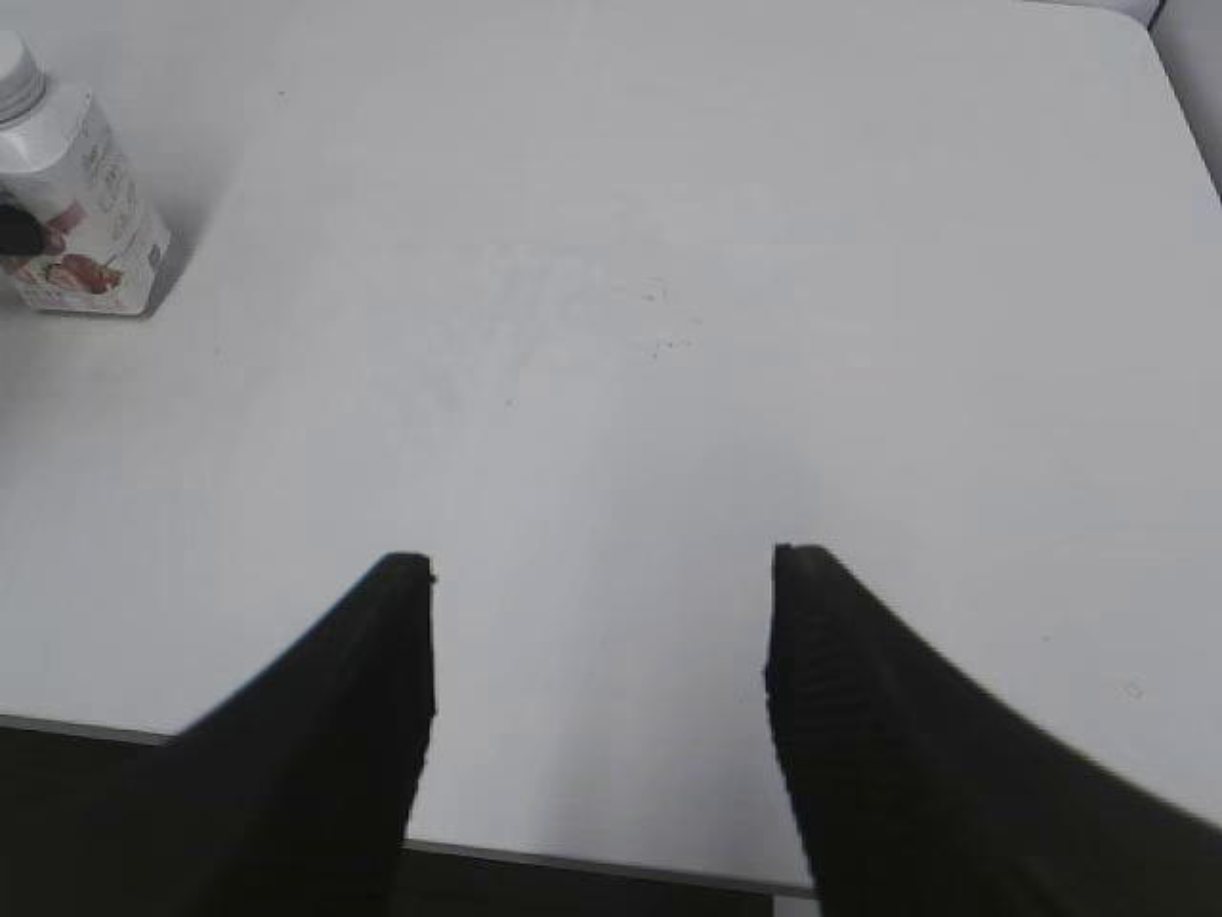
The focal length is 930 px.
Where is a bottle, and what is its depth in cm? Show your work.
Pixel: (81, 203)
Endpoints: (85, 86), (85, 314)
Span in the image = 314 − 86 = 228 px
Physical span ≈ 10.4 cm
Distance = focal length × physical span / span in the image = 930 × 10.4 / 228 = 42.4 cm
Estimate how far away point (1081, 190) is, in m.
0.529
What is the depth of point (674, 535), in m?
0.389
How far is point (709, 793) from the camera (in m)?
0.327
